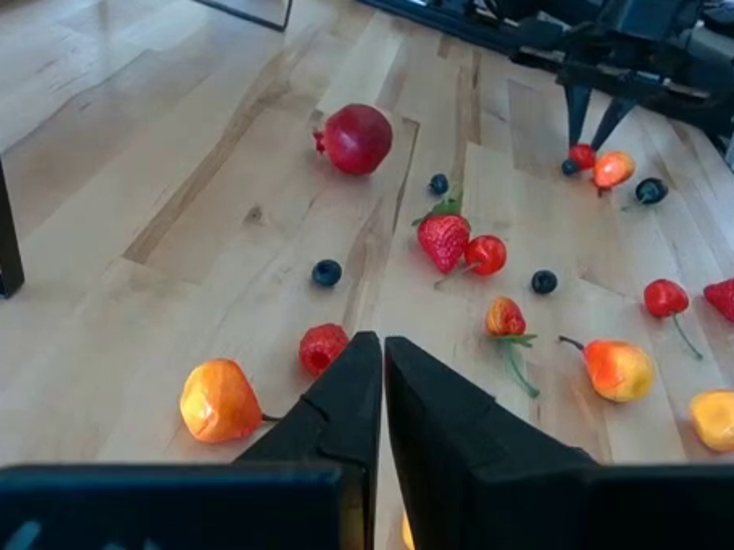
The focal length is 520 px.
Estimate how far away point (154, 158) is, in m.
0.34
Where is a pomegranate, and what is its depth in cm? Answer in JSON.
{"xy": [354, 139], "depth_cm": 36.1}
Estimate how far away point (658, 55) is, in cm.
43.6
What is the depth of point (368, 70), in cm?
51.1
